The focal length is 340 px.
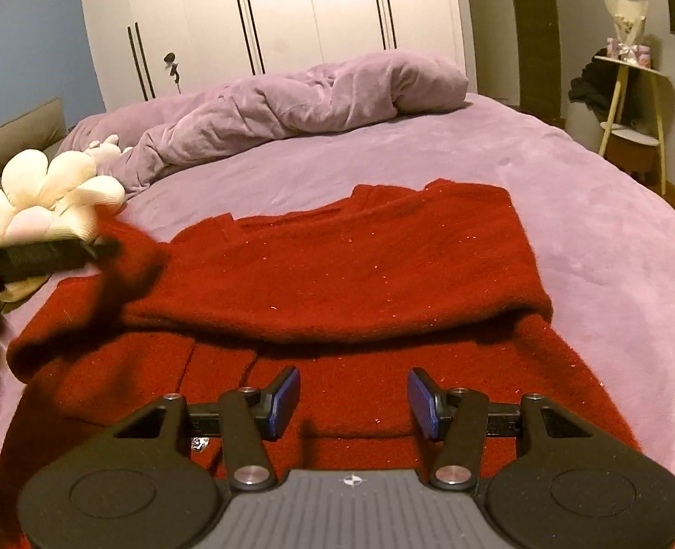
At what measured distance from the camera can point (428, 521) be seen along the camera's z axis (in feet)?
0.140

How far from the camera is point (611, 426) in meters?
0.112

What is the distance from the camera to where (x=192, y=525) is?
39 millimetres

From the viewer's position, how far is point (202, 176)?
726 millimetres

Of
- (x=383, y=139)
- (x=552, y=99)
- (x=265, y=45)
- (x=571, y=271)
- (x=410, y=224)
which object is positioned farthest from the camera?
(x=552, y=99)

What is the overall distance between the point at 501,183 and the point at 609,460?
1.337 ft

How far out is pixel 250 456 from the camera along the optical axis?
0.061 metres

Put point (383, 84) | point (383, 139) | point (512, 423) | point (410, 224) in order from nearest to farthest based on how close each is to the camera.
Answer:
point (512, 423)
point (410, 224)
point (383, 139)
point (383, 84)

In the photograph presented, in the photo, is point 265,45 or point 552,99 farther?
point 552,99

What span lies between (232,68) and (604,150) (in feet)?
7.334

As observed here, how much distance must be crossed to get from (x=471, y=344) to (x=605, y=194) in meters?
0.329

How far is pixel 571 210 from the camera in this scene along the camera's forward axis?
31.4cm

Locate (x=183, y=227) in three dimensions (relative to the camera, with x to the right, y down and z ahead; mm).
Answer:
(-242, -76, 498)

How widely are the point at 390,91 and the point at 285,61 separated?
1.436 metres

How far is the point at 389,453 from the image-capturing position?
0.149 metres

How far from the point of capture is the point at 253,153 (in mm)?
777

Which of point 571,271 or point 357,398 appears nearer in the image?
point 357,398

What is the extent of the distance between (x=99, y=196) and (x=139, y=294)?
0.562 m

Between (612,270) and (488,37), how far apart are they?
3806 millimetres

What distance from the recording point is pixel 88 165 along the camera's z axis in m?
0.715

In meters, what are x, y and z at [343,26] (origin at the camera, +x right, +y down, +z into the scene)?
(0.015, -1.470, 1.626)

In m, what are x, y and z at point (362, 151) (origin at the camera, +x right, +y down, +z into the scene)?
(0.045, -0.225, 0.597)

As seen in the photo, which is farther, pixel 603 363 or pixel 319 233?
pixel 319 233
